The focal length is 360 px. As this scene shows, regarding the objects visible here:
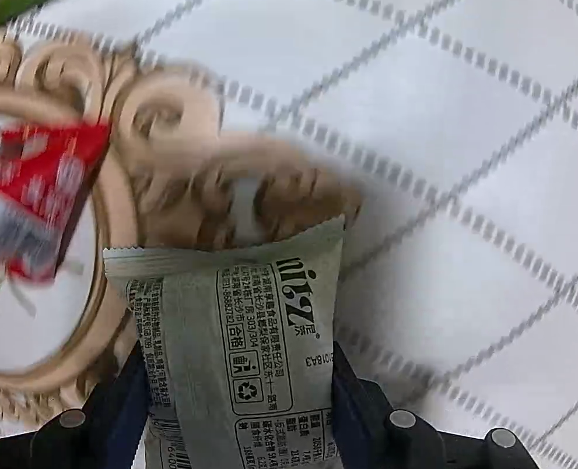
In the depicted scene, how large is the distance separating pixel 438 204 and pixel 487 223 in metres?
0.02

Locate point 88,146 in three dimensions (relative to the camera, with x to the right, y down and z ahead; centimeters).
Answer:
(-7.2, -3.4, 11.5)

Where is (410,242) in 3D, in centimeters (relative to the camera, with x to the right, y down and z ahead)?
(4.0, 0.2, 11.5)

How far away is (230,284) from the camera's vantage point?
98 millimetres

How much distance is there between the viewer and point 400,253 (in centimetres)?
11.6

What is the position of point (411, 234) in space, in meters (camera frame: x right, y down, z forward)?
(0.040, 0.000, 0.115)

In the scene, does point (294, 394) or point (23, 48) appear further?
point (23, 48)

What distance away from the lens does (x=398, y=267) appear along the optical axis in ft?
0.38

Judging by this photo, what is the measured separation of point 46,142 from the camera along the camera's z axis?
0.373 ft

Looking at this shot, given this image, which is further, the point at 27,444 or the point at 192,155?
the point at 192,155

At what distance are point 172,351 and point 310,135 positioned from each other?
0.08 metres

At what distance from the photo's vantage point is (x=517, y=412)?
11.0cm

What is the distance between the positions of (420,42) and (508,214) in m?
0.07

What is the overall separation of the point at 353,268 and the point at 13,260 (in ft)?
0.44

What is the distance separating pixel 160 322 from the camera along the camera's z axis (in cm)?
9.2

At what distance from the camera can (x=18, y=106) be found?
119 mm

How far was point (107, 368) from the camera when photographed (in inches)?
5.18

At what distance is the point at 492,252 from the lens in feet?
0.36

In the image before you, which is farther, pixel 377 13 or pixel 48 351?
pixel 48 351

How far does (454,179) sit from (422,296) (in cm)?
4.1

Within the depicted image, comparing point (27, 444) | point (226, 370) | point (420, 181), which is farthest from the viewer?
point (420, 181)

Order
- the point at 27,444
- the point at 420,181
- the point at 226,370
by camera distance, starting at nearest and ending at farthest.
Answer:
the point at 27,444, the point at 226,370, the point at 420,181

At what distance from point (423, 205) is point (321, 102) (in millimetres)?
48
